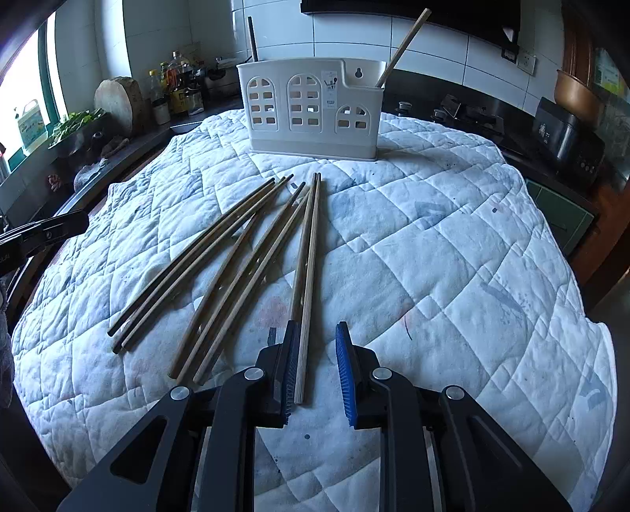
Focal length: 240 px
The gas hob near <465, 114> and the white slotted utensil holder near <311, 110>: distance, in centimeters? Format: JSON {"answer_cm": 65.3}
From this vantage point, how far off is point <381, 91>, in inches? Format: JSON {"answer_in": 8.9}
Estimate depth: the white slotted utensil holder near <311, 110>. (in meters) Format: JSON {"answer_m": 0.259}
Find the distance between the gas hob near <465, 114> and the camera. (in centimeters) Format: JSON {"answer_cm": 55.8}
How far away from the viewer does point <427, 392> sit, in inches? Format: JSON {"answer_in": 2.8}
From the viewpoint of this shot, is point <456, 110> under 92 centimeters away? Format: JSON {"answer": true}
